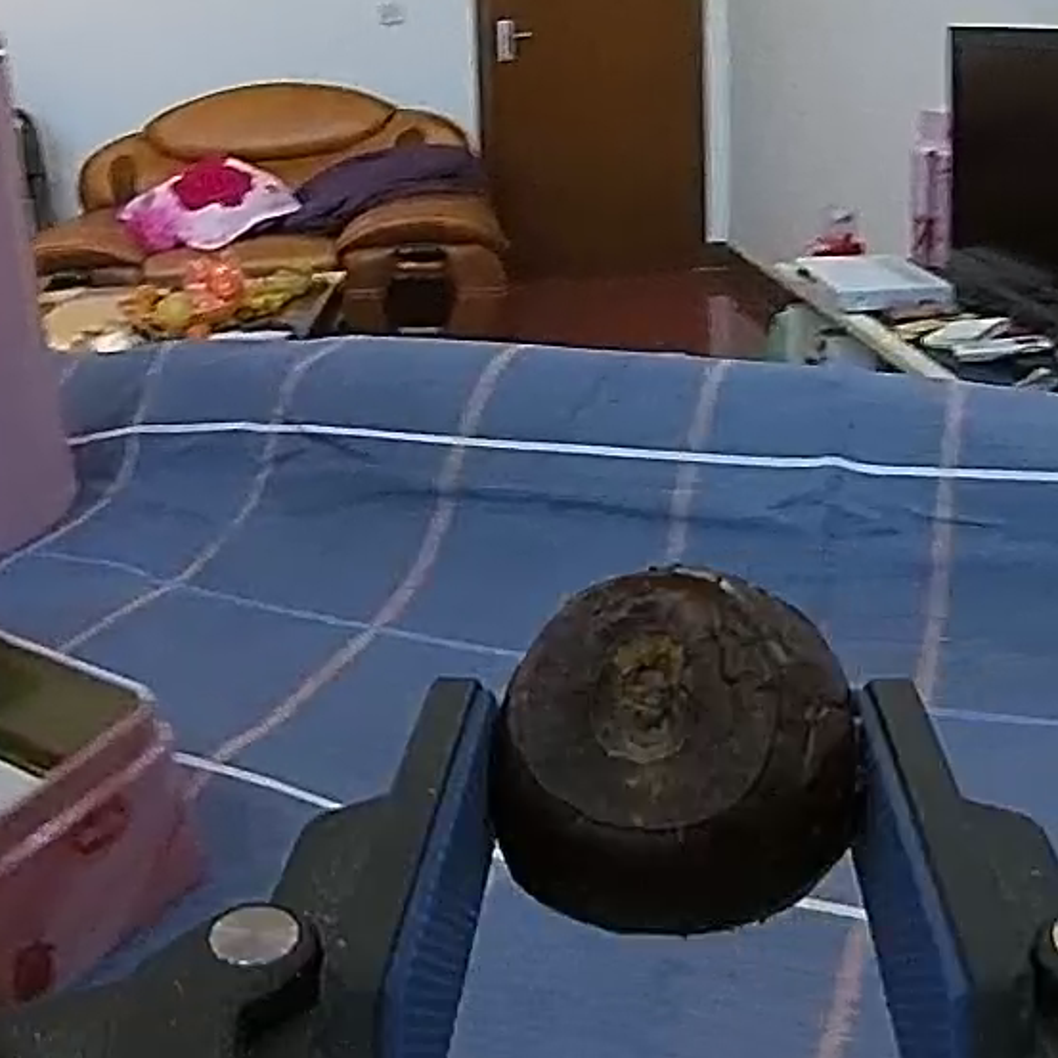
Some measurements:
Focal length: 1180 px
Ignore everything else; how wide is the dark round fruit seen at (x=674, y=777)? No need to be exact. 4 centimeters
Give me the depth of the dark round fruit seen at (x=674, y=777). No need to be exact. 11 centimeters
